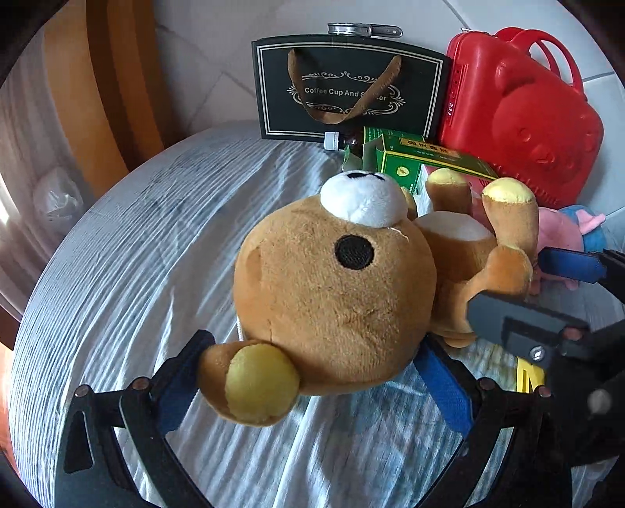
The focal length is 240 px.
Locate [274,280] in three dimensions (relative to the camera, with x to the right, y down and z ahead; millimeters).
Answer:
(-14, 6, 91)

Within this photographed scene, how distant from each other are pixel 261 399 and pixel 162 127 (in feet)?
1.896

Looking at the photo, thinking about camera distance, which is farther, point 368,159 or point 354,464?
point 368,159

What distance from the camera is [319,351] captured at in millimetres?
83

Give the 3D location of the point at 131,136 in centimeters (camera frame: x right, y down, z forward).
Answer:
(-43.3, -30.8, 39.2)

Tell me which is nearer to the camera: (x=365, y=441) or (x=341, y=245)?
(x=341, y=245)

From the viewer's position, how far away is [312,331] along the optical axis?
0.275ft

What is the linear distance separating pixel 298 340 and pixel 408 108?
334 mm

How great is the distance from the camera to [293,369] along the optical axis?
84mm

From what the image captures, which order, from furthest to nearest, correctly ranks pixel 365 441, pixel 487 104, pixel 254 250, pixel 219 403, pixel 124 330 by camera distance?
1. pixel 487 104
2. pixel 124 330
3. pixel 365 441
4. pixel 254 250
5. pixel 219 403

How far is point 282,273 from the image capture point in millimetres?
91

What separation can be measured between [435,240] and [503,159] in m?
0.262

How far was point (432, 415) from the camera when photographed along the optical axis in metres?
0.125

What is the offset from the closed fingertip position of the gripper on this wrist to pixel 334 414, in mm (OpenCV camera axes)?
(15, 61, 1)

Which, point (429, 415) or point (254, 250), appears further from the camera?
point (429, 415)

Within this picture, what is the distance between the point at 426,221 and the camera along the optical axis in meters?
0.123

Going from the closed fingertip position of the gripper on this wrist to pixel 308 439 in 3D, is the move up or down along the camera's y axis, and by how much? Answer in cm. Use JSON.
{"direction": "down", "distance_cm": 7.4}

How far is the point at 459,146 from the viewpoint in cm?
25.0

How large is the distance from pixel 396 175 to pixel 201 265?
22.6 cm

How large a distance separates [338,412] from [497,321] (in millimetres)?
111

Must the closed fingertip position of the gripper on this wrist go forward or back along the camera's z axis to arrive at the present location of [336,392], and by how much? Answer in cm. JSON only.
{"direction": "back", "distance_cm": 4.2}

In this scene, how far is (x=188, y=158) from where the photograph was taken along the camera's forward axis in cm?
34.9

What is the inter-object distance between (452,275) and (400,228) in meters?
0.043

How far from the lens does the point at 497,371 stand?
5.36 inches

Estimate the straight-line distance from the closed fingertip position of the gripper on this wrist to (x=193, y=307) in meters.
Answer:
0.108

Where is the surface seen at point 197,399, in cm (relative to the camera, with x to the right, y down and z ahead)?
(-7.9, 9.4, 13.4)

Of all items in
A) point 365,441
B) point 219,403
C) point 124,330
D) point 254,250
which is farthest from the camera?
point 124,330
